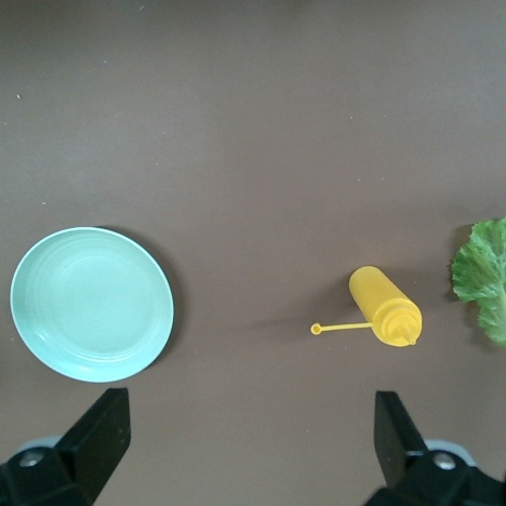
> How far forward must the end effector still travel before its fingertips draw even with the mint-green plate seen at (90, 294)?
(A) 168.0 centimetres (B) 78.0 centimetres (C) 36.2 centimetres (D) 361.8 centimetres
(C)
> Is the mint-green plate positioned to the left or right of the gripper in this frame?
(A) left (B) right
(A)
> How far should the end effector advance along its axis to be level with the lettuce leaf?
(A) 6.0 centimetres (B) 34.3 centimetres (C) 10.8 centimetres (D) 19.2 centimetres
(B)
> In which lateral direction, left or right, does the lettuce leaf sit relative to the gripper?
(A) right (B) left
(A)
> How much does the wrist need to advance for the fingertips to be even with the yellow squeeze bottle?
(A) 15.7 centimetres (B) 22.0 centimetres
(B)
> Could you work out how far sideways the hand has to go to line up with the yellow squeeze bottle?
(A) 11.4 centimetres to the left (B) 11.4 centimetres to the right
(B)
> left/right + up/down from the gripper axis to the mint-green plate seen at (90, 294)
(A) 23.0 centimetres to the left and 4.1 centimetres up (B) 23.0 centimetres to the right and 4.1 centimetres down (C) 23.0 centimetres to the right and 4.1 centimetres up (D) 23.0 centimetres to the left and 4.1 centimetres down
(D)
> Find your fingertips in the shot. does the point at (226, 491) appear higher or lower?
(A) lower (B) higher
(A)
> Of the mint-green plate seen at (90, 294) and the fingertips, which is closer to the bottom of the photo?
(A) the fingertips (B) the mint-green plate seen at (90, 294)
(A)
